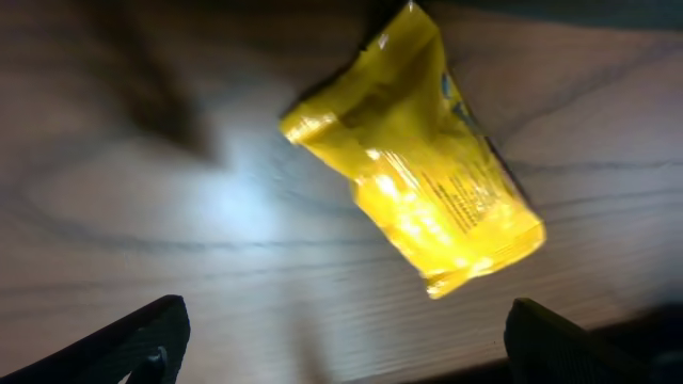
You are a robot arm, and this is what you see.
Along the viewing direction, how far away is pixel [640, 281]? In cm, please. About 23.1 centimeters.
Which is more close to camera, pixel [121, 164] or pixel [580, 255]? Pixel [121, 164].
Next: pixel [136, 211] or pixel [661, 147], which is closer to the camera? Pixel [136, 211].
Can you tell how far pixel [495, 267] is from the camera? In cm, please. About 17.1 centimeters.
